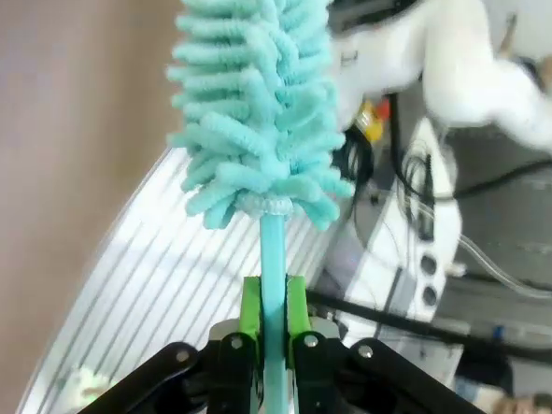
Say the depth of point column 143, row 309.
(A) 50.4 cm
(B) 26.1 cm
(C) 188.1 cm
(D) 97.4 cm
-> A
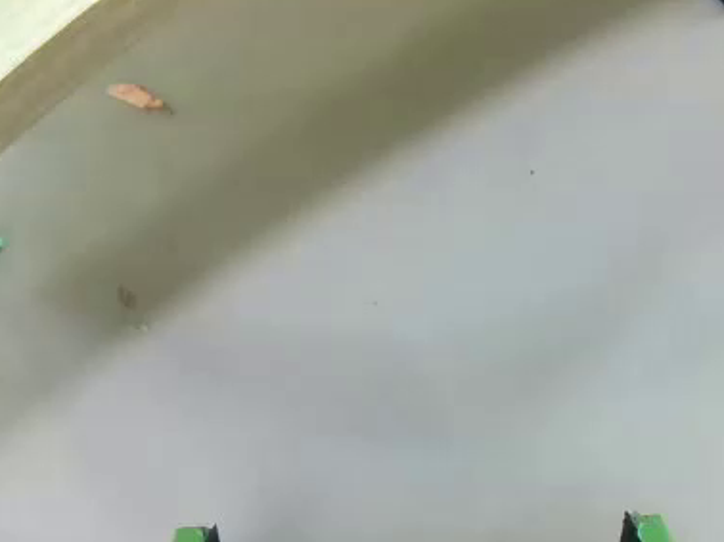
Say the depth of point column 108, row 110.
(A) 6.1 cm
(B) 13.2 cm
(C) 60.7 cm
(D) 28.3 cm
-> D
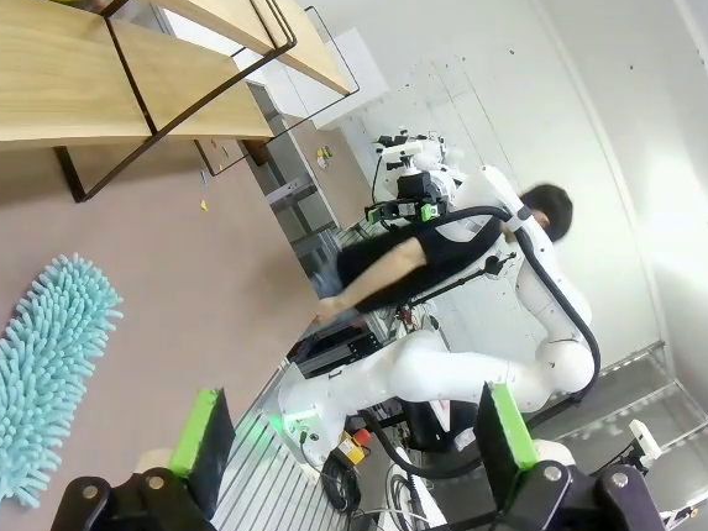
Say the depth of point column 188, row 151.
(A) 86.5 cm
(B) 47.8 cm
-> A
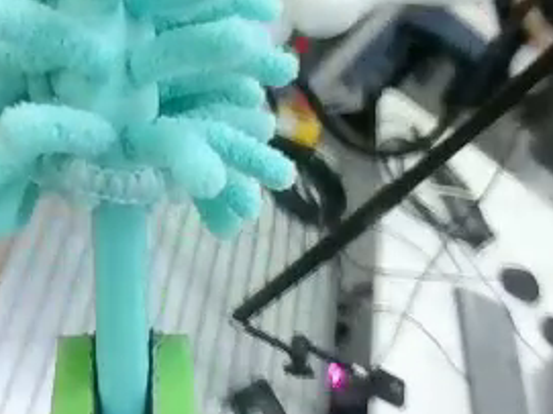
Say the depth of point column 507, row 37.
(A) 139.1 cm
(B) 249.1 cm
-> B
